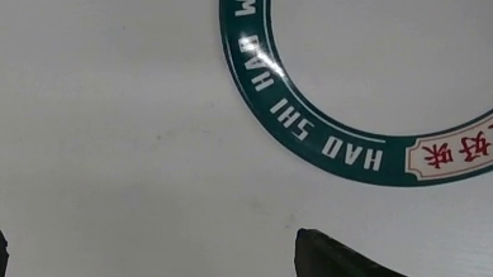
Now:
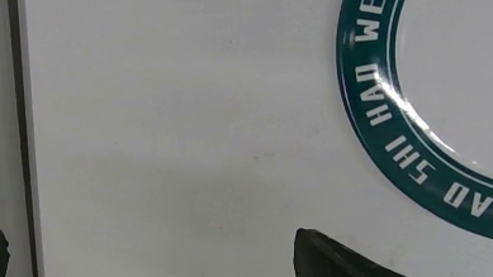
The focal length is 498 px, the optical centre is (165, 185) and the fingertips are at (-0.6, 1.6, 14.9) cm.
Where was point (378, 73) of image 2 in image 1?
[259, 43]
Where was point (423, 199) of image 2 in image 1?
[306, 153]
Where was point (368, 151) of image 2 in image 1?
[256, 114]
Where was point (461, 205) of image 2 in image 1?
[337, 156]
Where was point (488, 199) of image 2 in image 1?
[358, 148]
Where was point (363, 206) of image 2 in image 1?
[256, 168]
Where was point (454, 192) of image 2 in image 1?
[330, 145]
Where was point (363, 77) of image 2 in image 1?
[245, 48]
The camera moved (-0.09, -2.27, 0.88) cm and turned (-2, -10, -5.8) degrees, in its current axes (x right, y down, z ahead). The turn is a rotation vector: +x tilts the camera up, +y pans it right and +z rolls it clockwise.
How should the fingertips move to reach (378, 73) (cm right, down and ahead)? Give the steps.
Match in image 1: (259, 43)
Lens distortion: small
Corrected for the turn = (259, 43) rotated by (2, 10, 5.8) degrees = (371, 31)
Parallax in y = 31 - 73 = -42 px
Pixels from centre = 31 - 185 = -154 px
Depth = (focal length × move down - pixels from centre × move ahead) / parallax = (498 × (-2.27) - (-154) × 0.88) / (-42) = (-1130.46 - (-135.52)) / (-42) = -994.94 / (-42) = 23.7 cm
Right of the camera = (x - centre x) × depth / focal length = (378 - 165) × 23.7 / 498 = 10.1 cm
Down from the camera = (y - centre y) × depth / focal length = (73 - 185) × 23.7 / 498 = -5.3 cm
From the fingertips = (right, down, depth) - fingertips = (10.1, -5.3, 23.7) - (-0.6, 1.6, 14.9) = (10.7, -6.9, 8.8) cm
Between the fingers? no
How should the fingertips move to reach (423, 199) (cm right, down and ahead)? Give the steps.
Match in image 1: (306, 153)
Lens distortion: small
Corrected for the turn = (306, 153) rotated by (2, 10, 5.8) degrees = (410, 153)
Parallax in y = 153 - 199 = -46 px
Pixels from centre = 153 - 185 = -32 px
Depth = (focal length × move down - pixels from centre × move ahead) / parallax = (498 × (-2.27) - (-32) × 0.88) / (-46) = (-1130.46 - (-28.16)) / (-46) = -1102.3 / (-46) = 24.0 cm
Right of the camera = (x - centre x) × depth / focal length = (423 - 165) × 24.0 / 498 = 12.4 cm
Down from the camera = (y - centre y) × depth / focal length = (199 - 185) × 24.0 / 498 = 0.7 cm
From the fingertips = (right, down, depth) - fingertips = (12.4, 0.7, 24.0) - (-0.6, 1.6, 14.9) = (13.0, -0.9, 9.1) cm
Between the fingers? no
